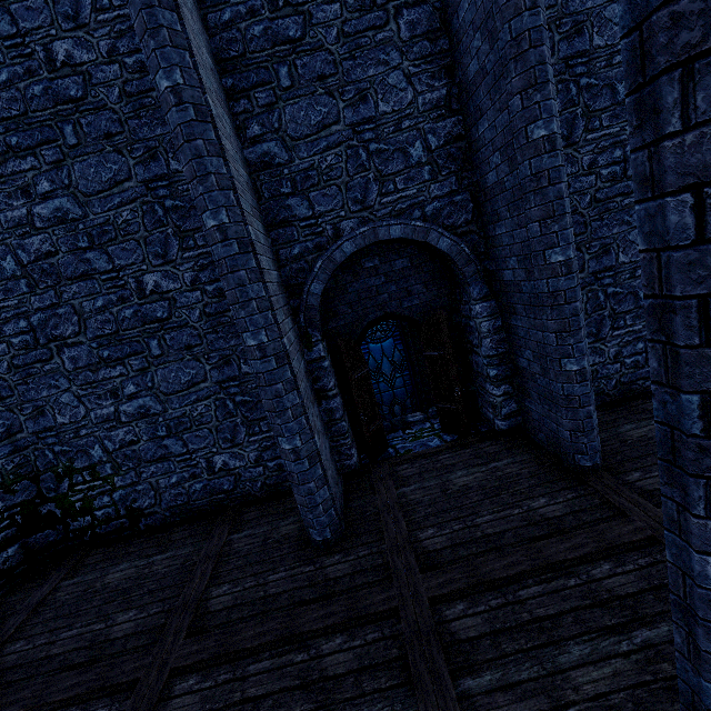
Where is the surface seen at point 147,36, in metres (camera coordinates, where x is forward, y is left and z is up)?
(3.84, 2.25, 3.45)

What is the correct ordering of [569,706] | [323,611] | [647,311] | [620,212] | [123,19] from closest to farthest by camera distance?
[647,311], [569,706], [323,611], [123,19], [620,212]

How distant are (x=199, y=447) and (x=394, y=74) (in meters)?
7.22

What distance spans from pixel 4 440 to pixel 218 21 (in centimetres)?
793

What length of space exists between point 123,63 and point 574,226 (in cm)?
776

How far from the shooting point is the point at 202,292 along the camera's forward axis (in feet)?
20.2

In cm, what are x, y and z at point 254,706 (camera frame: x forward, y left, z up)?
(342, 97, -338)

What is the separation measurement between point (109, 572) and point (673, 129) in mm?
8380

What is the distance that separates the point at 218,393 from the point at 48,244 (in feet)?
12.0

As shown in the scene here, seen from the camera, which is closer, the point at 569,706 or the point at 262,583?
the point at 569,706

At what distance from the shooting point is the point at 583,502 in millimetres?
4766

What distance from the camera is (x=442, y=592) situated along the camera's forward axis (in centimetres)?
401

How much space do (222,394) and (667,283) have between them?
21.0 ft

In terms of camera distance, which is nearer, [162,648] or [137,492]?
[162,648]

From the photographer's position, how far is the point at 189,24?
425 cm

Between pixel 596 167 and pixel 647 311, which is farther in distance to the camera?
pixel 596 167

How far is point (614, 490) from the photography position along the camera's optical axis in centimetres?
480

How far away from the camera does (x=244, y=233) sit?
4414 mm

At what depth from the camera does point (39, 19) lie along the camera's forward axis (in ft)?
17.3

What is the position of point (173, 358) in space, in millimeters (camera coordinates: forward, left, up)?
(6355, 3247, -50)

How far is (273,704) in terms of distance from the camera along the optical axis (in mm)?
3391

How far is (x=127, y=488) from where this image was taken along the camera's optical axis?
22.3ft

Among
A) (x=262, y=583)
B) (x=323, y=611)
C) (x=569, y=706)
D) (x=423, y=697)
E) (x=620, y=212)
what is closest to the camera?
(x=569, y=706)
